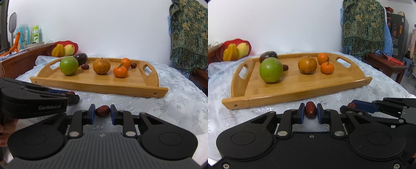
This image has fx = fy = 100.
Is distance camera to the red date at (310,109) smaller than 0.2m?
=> Yes.
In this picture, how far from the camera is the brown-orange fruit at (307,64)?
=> 0.252m.
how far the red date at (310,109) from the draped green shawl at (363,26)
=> 0.839m.
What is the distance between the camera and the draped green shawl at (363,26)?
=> 0.637m.
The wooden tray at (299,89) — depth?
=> 0.181m.
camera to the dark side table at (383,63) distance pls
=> 0.552m.
